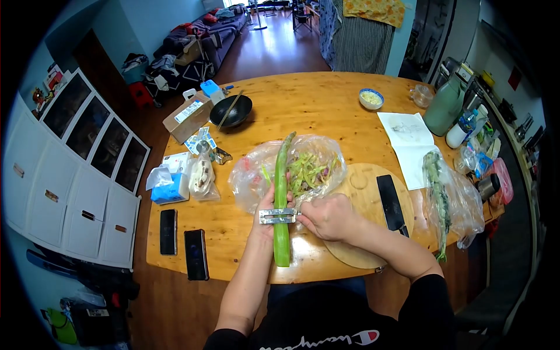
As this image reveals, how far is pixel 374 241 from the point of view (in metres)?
0.317

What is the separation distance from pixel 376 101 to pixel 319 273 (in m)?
0.694

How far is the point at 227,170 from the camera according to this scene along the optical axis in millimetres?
615

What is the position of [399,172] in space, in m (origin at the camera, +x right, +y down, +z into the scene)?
(0.423, -0.029, 0.526)

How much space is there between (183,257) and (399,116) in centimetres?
101.4

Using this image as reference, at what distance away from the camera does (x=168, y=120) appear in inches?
25.65

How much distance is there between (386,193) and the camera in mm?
483

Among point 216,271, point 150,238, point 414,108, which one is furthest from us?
point 414,108

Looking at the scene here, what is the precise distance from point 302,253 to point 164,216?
494 millimetres

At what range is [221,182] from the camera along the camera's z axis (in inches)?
23.34

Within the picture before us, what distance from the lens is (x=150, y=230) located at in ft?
1.762

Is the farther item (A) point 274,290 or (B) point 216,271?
(A) point 274,290

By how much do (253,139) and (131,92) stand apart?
2559mm

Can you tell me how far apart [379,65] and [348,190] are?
208.8cm

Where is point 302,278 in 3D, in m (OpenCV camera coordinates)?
(0.067, 0.267, 0.436)

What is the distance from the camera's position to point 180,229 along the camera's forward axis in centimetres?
52.8

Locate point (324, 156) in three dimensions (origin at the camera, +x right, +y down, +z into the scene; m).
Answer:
(0.145, -0.075, 0.545)

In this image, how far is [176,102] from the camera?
1.872 m

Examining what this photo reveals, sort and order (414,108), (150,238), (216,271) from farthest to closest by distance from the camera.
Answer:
(414,108), (150,238), (216,271)

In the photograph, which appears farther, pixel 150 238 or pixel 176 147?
pixel 176 147

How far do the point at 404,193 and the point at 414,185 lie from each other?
0.083 m

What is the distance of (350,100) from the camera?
27.19 inches

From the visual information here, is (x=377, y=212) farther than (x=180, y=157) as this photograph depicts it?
No
